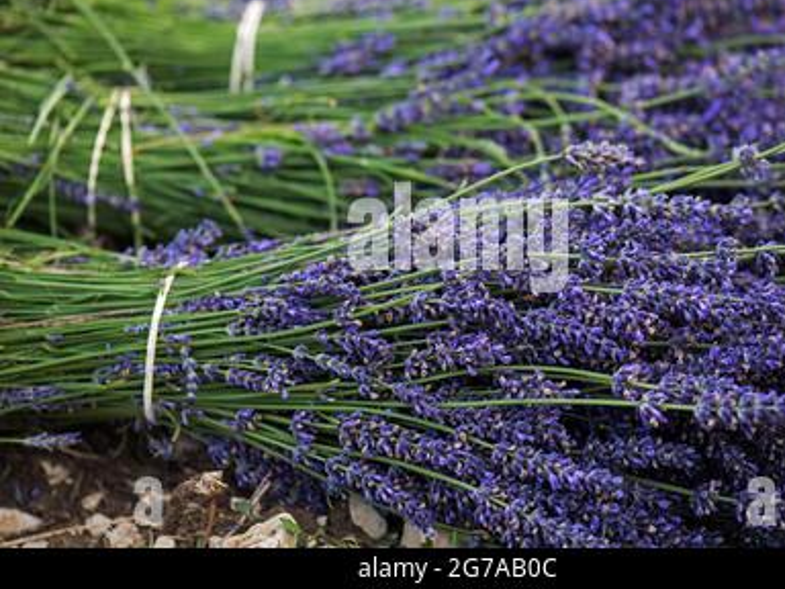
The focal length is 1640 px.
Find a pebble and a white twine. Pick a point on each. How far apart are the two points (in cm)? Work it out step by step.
Pebble: at (262, 534), depth ≈ 96.2 cm
White twine: at (154, 342), depth ≈ 99.4 cm
Offset in the image plane ≈ 13.1 cm
Depth offset = 99.4 − 96.2 = 3.2 cm
Straight-line distance = √(offset in the image plane² + depth offset²) = √(13.1² + 3.2²) = 13.5 cm
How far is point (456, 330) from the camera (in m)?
0.950
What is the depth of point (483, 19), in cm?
121.5
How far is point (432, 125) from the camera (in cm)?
117.4
